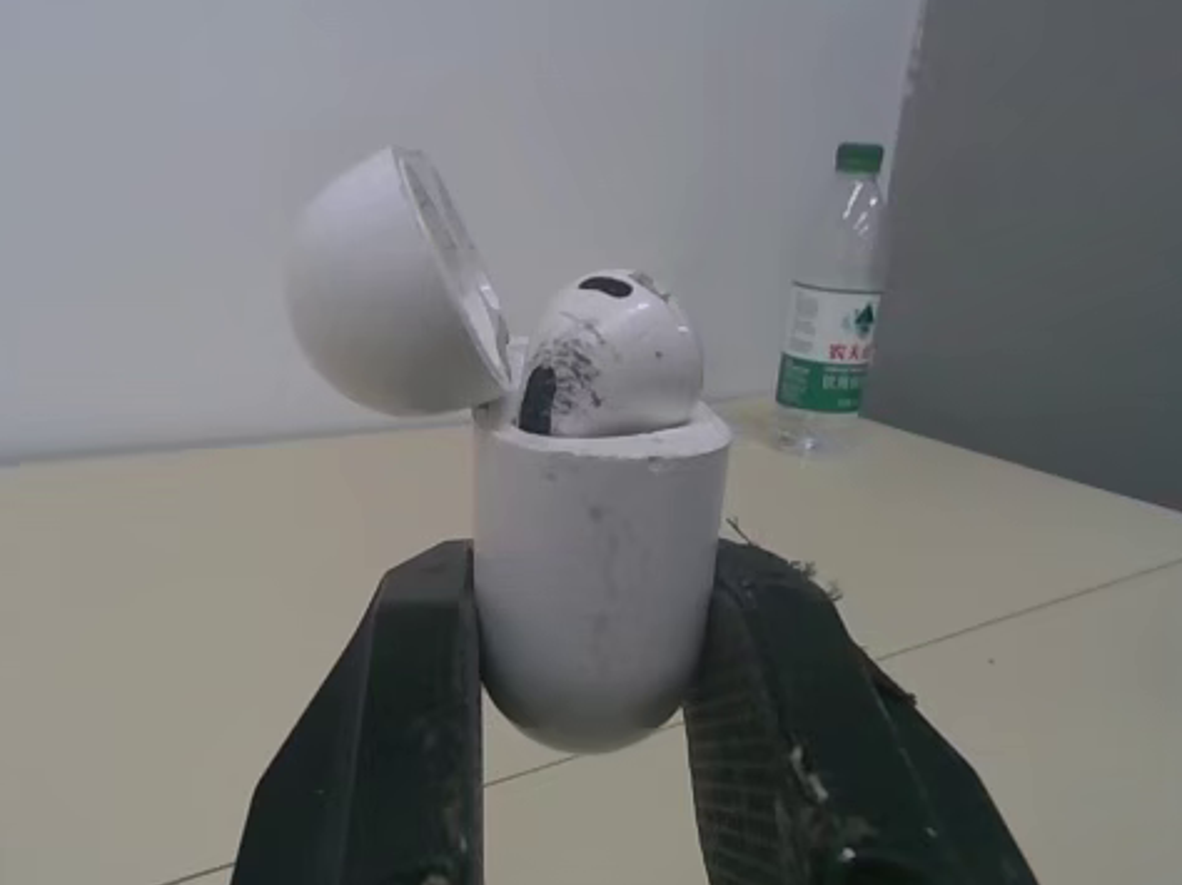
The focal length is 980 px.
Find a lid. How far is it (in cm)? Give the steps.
Pixel: (395, 315)
Endpoints: (330, 182), (444, 409)
Span in the image = sqrt((444 - 330)**2 + (409 - 182)**2) = 254 px
Actual span ~ 1.9 cm
Depth = focal length * actual span / span in the image = 980 * 1.9 / 254 = 7.3 cm
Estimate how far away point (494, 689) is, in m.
0.083
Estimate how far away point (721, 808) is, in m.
0.075
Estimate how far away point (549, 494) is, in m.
0.074
